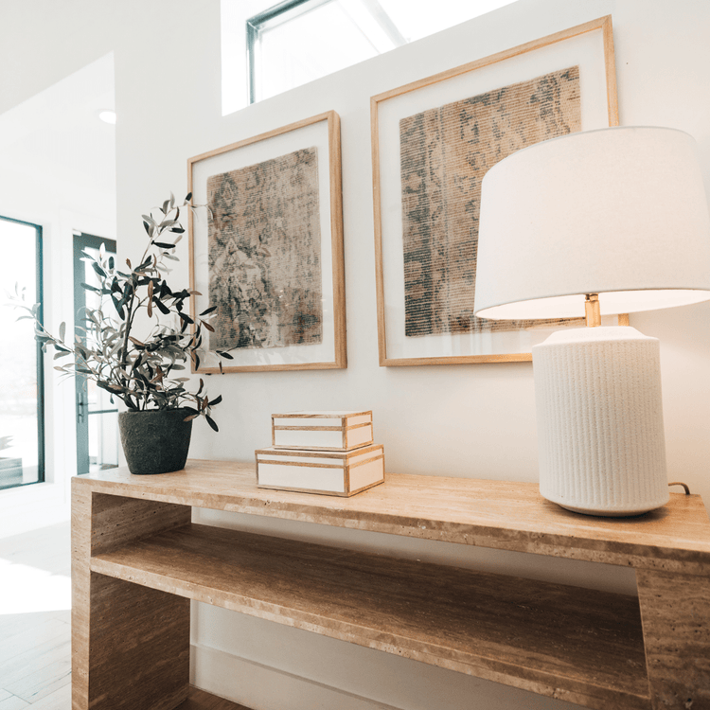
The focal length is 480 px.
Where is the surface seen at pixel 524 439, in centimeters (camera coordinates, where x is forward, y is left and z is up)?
(114, -40, -20)

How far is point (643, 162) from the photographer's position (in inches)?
26.9

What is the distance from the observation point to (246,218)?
1.53 m

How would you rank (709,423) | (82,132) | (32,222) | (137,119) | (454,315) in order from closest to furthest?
(709,423) < (454,315) < (137,119) < (82,132) < (32,222)

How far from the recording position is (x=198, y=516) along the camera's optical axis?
161 cm

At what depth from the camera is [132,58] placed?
1830 mm

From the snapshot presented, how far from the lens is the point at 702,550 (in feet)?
2.09

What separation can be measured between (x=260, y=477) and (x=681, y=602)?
0.81 meters

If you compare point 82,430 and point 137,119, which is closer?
point 137,119

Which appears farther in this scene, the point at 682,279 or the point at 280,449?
the point at 280,449

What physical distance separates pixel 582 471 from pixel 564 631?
31 cm

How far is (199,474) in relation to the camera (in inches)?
51.6

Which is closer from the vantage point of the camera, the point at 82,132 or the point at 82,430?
the point at 82,132

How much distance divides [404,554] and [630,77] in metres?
1.24

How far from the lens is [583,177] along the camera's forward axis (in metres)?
0.70

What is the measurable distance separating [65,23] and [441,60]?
71.0 inches

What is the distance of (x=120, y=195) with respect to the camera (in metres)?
1.84

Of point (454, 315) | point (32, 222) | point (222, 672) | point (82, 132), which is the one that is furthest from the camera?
point (32, 222)

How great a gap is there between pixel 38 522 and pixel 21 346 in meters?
1.22

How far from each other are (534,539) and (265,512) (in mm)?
540

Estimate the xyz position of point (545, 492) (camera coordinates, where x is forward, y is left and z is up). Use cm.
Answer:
(84, -33, -24)

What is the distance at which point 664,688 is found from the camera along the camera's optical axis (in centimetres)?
66

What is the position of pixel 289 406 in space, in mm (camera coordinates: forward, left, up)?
(1475, 202, -158)
